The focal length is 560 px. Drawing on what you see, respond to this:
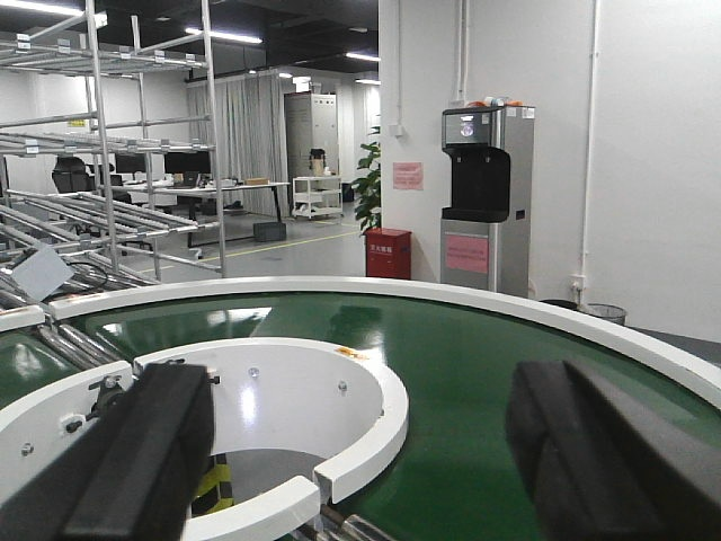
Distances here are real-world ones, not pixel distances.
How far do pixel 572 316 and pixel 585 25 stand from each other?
232.5 cm

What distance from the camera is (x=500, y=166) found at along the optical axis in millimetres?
3092

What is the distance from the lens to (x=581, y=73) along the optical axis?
3.064 meters

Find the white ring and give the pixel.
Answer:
(282,441)

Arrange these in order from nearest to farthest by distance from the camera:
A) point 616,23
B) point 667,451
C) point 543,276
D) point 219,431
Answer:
point 667,451
point 219,431
point 616,23
point 543,276

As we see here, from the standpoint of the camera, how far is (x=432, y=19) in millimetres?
3649

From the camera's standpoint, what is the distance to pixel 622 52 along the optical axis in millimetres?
2922

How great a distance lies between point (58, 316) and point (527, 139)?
2.599 meters

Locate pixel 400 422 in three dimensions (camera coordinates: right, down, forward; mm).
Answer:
(59, 243, 803)

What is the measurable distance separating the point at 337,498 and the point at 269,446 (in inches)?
18.63

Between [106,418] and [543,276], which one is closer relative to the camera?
[106,418]

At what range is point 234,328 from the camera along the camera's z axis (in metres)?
1.330

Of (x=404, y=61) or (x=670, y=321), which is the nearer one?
(x=670, y=321)

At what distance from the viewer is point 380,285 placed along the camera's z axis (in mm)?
1604

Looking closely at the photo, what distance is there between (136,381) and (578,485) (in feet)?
0.270

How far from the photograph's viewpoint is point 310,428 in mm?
1091

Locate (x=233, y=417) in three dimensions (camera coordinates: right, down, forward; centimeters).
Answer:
(-25.1, 33.0, 112.2)

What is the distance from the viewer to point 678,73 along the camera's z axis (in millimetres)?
2776
